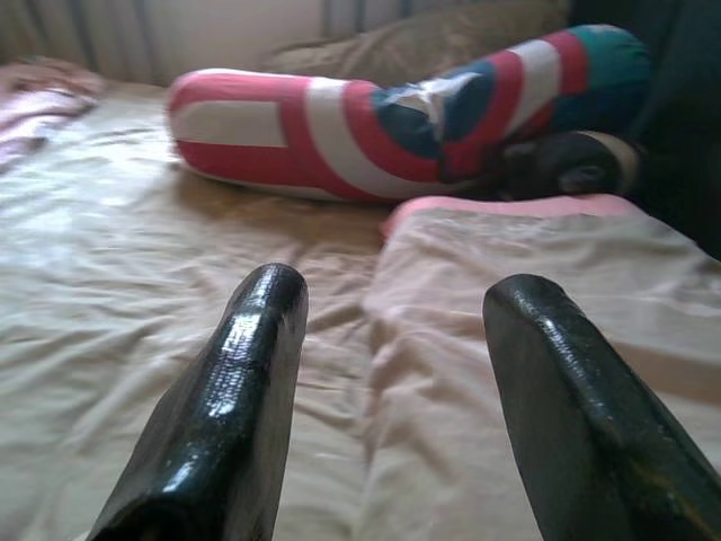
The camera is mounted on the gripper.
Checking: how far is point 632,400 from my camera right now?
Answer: Roughly 0.061 m.
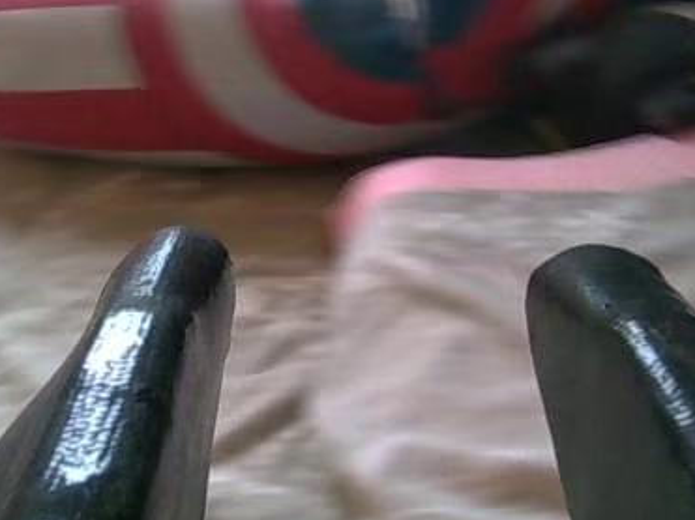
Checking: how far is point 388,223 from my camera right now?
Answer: Roughly 0.530 m.
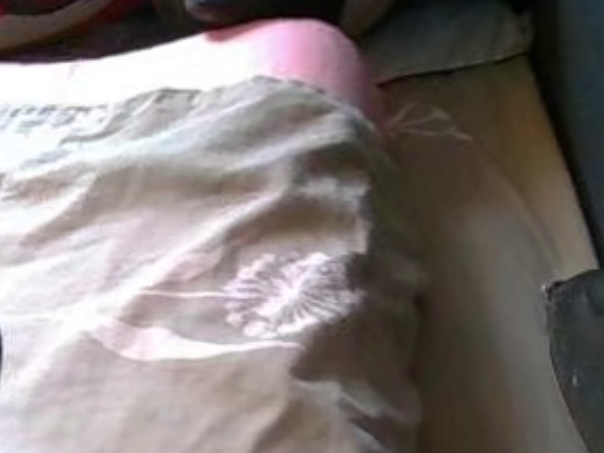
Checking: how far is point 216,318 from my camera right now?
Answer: Roughly 0.368 m.
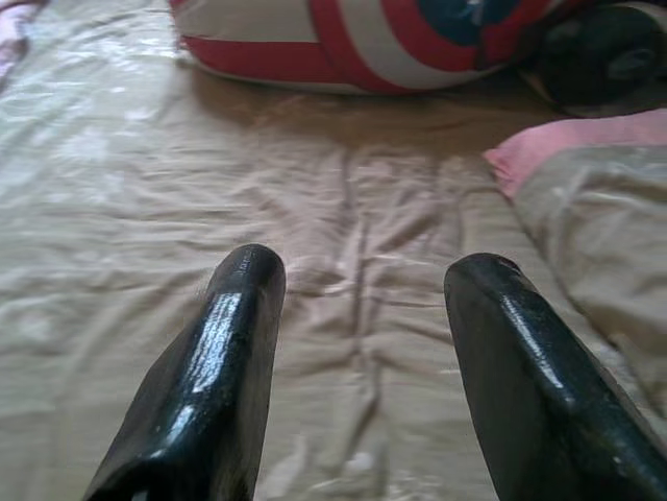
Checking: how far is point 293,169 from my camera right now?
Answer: Roughly 0.613 m.
